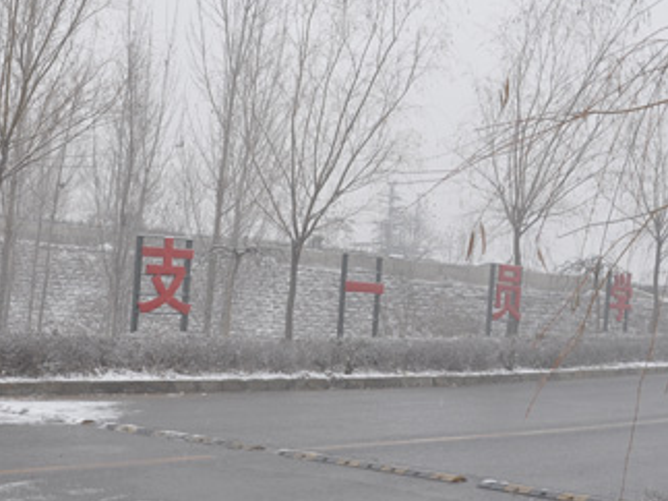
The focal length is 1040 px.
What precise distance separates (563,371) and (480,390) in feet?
12.8

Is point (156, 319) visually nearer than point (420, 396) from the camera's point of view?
No

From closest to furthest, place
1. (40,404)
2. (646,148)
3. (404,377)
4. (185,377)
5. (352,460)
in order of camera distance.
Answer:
(646,148), (352,460), (40,404), (185,377), (404,377)

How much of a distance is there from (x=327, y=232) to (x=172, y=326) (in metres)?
5.65

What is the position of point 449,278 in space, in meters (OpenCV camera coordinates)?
(3.90, 0.94, 35.27)

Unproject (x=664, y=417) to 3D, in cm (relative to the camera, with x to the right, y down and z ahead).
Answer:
(460, 231, 1454)

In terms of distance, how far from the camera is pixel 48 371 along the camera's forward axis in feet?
45.4

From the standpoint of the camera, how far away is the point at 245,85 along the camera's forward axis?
21621 millimetres

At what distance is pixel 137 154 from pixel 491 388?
14352mm

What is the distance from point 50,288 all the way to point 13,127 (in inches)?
919

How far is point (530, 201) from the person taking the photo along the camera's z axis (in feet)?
74.1

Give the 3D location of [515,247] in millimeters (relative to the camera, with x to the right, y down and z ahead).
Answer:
(4092, -68, 23569)

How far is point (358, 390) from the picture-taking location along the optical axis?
16.7m

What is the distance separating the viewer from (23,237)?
3763 cm

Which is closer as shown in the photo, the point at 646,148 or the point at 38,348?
the point at 646,148

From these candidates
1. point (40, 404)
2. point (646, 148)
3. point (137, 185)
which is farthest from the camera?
point (137, 185)

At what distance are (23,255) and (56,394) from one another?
87.4 feet

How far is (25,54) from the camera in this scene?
50.8ft

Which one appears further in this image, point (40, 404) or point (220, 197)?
point (220, 197)

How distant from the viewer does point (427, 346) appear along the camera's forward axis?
19732 millimetres

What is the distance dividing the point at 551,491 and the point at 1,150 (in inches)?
405

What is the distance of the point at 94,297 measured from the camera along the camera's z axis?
119 ft

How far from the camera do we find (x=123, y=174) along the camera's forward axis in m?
29.6
